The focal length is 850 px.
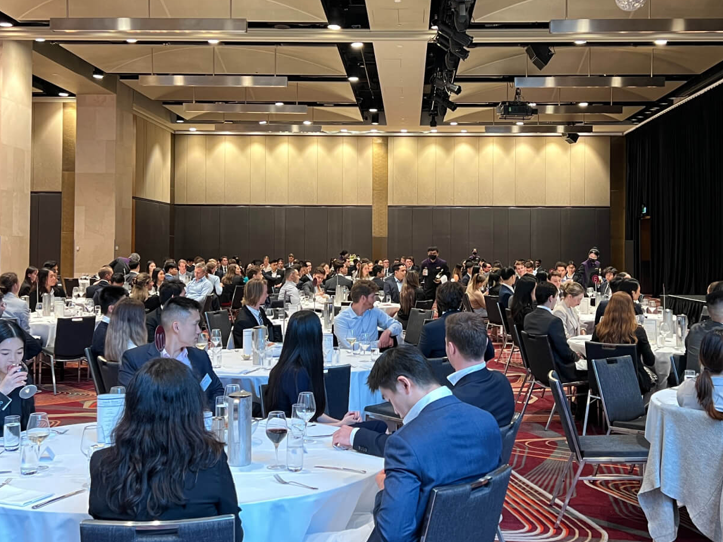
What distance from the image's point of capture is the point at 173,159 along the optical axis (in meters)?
25.6

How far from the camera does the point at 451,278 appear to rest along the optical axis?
15463 mm

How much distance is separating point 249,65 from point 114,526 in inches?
646

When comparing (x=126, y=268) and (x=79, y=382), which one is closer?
(x=79, y=382)

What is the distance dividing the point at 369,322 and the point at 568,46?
969 cm

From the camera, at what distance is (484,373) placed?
156 inches

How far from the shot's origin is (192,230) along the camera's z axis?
25645 millimetres

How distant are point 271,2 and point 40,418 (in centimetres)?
1076

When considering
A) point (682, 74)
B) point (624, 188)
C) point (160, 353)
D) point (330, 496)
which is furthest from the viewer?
point (624, 188)

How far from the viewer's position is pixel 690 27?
1059 centimetres

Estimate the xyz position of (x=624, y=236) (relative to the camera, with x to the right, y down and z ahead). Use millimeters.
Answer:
(7798, -1035, 24768)

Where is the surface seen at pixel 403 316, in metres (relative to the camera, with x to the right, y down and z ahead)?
(0.48, 0.51, 9.46)

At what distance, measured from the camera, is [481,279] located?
12.7 meters

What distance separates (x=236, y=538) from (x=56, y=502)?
0.76 metres

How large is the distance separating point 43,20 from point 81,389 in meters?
6.74

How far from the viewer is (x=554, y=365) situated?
23.5 ft

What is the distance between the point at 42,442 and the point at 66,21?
9297 mm

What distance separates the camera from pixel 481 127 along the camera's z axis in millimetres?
23550

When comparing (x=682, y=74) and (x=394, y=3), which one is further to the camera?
(x=682, y=74)

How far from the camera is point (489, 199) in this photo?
25.4m

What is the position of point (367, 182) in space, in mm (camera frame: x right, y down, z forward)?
(188, -2660, 25606)

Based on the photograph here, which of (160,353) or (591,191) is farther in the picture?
(591,191)

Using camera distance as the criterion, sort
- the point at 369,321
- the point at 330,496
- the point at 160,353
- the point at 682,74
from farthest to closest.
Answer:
the point at 682,74 > the point at 369,321 > the point at 160,353 > the point at 330,496
